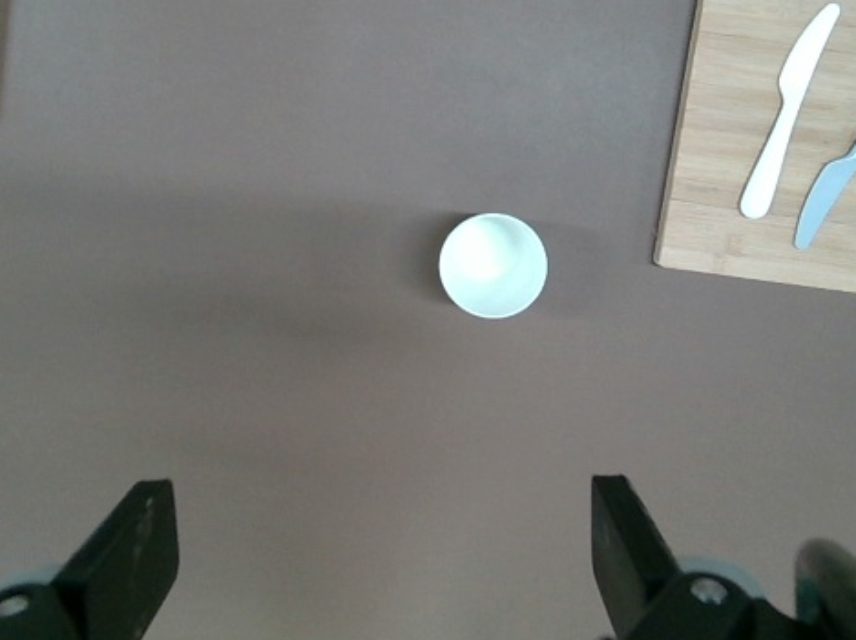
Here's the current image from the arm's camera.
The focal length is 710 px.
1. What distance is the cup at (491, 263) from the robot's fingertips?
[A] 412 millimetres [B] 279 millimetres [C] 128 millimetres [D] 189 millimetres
A
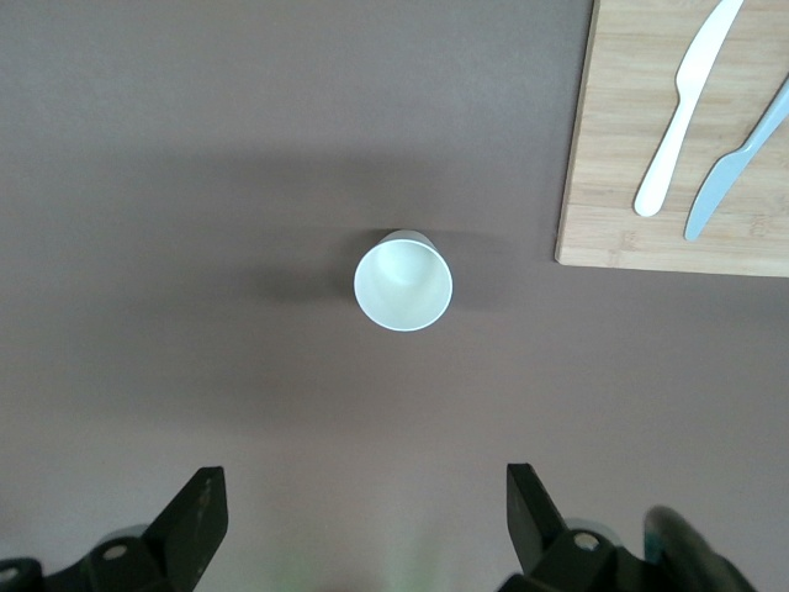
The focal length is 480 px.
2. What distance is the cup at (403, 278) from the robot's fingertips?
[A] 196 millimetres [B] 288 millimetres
B
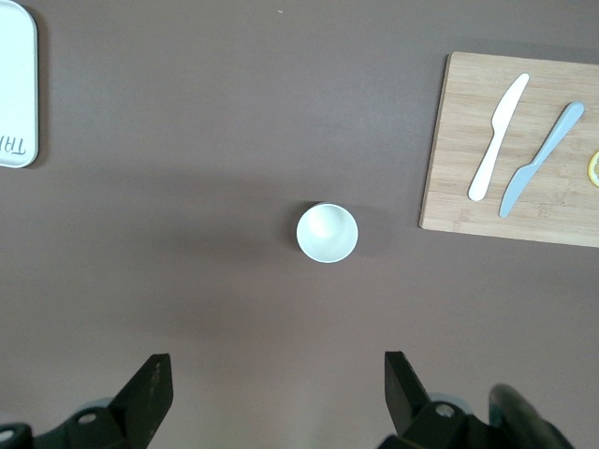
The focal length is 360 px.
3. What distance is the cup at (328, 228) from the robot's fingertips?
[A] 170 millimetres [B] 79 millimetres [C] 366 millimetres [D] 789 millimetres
C
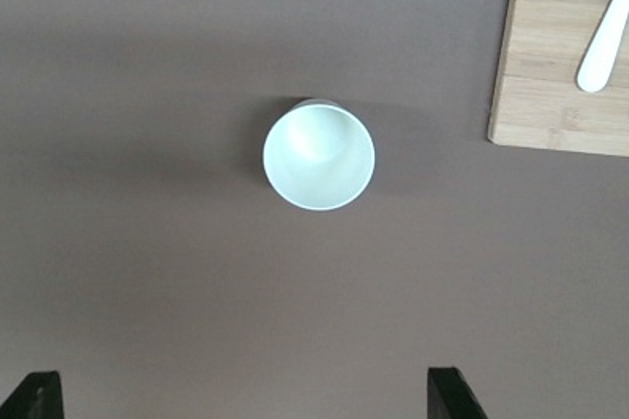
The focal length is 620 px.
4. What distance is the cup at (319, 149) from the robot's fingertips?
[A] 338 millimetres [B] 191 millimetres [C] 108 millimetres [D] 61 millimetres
A
